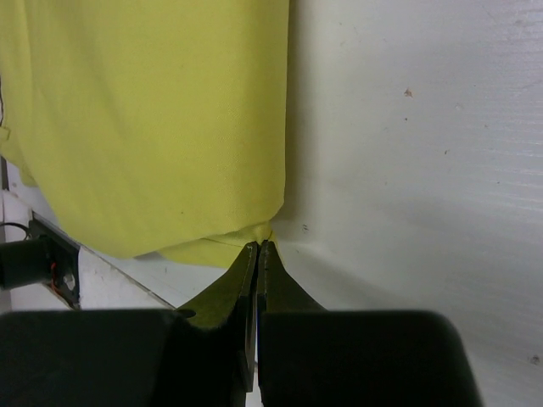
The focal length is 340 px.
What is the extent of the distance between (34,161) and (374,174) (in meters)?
0.330

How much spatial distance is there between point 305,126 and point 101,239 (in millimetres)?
200

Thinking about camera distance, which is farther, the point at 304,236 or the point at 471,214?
the point at 304,236

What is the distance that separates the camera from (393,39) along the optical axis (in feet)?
0.439

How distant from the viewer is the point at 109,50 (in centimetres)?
20.7

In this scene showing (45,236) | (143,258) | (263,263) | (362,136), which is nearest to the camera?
(263,263)

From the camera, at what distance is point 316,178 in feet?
0.544

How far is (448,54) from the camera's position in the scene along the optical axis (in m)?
0.121

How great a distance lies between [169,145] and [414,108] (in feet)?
0.417

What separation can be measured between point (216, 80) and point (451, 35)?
0.323 feet

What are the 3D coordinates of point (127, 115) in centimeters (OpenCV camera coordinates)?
(-9.1, -5.6, 20.8)

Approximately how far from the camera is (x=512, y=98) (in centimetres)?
11.1

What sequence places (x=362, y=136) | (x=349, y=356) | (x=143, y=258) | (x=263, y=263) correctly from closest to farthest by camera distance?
(x=349, y=356)
(x=263, y=263)
(x=362, y=136)
(x=143, y=258)

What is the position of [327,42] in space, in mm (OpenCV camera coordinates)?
(25, -75, 153)

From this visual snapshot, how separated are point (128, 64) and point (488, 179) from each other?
19.5 cm

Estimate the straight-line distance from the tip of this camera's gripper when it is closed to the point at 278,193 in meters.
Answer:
0.029

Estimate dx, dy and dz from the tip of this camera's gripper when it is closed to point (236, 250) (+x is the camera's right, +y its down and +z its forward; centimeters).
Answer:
(-1.6, 0.6, 4.0)

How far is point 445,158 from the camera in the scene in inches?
4.97

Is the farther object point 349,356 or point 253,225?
point 253,225

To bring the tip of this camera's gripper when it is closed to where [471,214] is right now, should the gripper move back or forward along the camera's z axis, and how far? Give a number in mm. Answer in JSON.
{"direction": "back", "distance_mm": 26}

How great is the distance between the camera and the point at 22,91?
1.090 feet

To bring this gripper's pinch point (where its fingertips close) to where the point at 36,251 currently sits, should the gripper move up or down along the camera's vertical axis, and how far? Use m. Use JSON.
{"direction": "down", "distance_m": 0.041}

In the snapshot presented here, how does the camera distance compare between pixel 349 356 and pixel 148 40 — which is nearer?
pixel 349 356

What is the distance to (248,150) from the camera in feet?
0.502

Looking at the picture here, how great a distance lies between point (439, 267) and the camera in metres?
0.132

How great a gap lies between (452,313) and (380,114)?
0.085 m

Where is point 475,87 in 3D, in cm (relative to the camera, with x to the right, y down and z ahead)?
(7.2, -4.2, 11.7)
